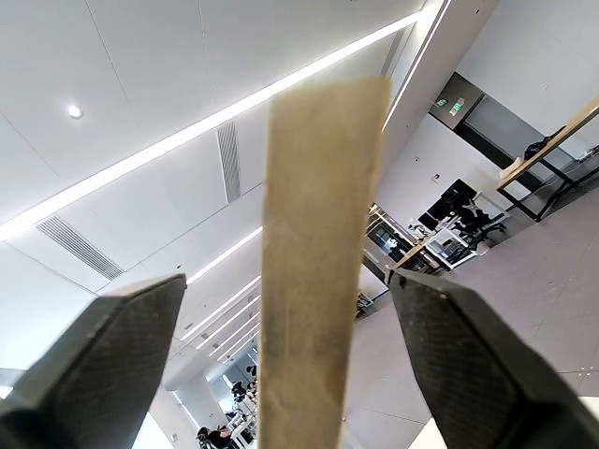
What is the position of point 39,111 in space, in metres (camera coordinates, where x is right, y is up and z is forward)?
(-1.225, 0.664, 1.350)

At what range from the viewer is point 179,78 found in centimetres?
169.0

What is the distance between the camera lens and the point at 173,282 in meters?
0.09

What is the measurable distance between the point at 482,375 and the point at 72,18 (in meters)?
1.78

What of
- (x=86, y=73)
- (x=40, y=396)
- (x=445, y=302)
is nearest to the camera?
(x=40, y=396)

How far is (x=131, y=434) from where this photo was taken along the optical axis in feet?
0.23

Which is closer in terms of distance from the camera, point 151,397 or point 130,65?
point 151,397

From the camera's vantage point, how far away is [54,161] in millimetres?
1558

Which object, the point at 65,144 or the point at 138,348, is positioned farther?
the point at 65,144

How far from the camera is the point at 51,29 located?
1146 millimetres

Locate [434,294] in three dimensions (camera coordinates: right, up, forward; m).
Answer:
(0.035, -0.011, 0.072)

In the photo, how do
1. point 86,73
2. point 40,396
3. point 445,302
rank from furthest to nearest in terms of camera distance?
point 86,73
point 445,302
point 40,396

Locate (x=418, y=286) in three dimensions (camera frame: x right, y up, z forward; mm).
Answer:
(34, -10, 79)

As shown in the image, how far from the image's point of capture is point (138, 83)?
1561 mm

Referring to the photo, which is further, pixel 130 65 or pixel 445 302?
pixel 130 65

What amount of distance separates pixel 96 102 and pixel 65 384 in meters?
1.93

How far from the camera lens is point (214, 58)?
1.75 metres

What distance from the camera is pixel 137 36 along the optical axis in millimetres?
1398

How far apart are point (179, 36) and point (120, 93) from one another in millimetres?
442

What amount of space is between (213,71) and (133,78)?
493 millimetres

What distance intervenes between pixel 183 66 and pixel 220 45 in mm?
262

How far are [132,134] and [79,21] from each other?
0.62 meters

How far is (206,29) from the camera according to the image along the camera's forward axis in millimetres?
1598
